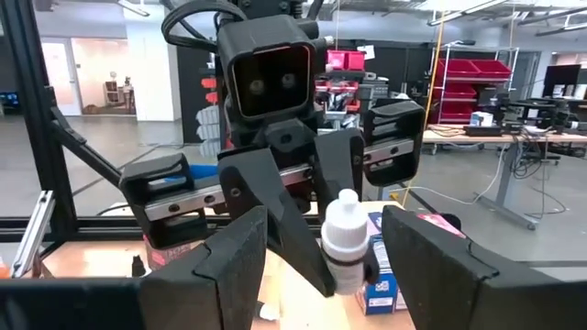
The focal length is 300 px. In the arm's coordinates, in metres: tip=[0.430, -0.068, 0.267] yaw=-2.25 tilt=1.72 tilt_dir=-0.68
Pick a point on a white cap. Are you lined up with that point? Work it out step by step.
White cap: pixel (344, 213)
Spot straight below the gripper: (322, 233)
Error right in the image ≈ 0.006 m
Error up in the image ≈ -0.008 m (measured in the arm's xy plane; from this camera angle, the point appears above the landing spot)
Image right, in the arm's axes = (cos(yaw), sin(yaw)) = (cos(-2.25), sin(-2.25)) = (-0.628, -0.778)
Image up, in the arm's axes = (-sin(yaw), cos(yaw)) = (0.778, -0.628)
Move = error right × image right + error up × image up = 0.006 × (-0.628, -0.778) + (-0.008) × (0.778, -0.628) = (-0.010, 0.000) m
New position = tip + move = (0.430, -0.068) + (-0.010, 0.000) = (0.420, -0.068) m
Length of the move = √((-0.010)² + 0.000²) = 0.010 m
Lined up (within 0.02 m)? 0.010 < 0.02, so yes
